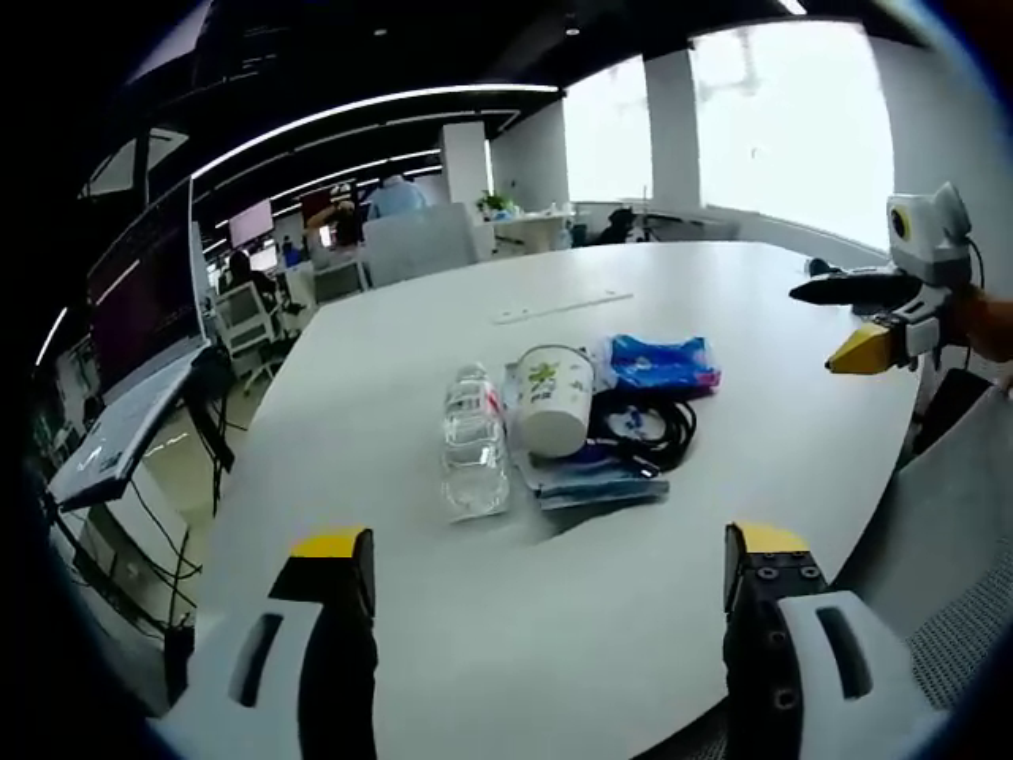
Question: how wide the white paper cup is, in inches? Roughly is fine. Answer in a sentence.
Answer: In reality, the white paper cup is 2 inches wide.

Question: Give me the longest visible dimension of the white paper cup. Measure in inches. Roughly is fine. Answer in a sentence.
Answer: A ruler laid along the white paper cup would read about 4 inches.

